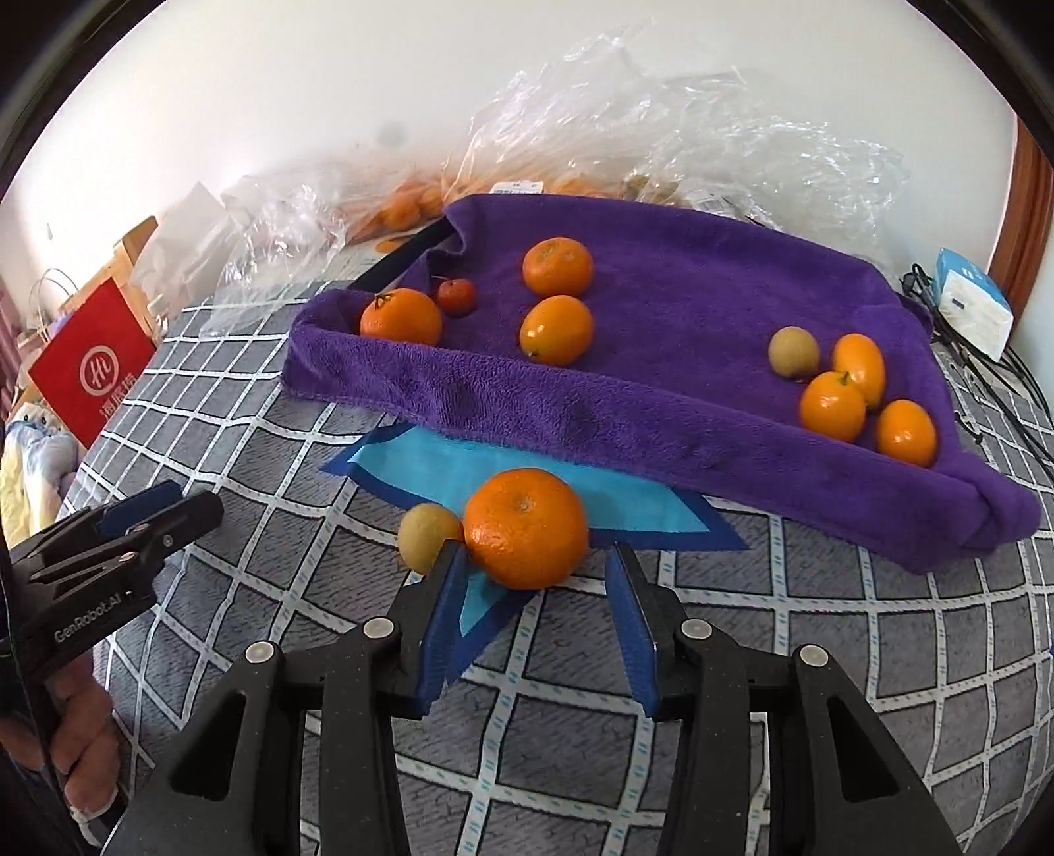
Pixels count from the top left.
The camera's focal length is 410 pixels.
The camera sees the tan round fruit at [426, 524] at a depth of 4.9 in.
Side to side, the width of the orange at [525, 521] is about 1.5 in.
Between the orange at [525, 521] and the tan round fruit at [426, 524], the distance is 1.3 in.
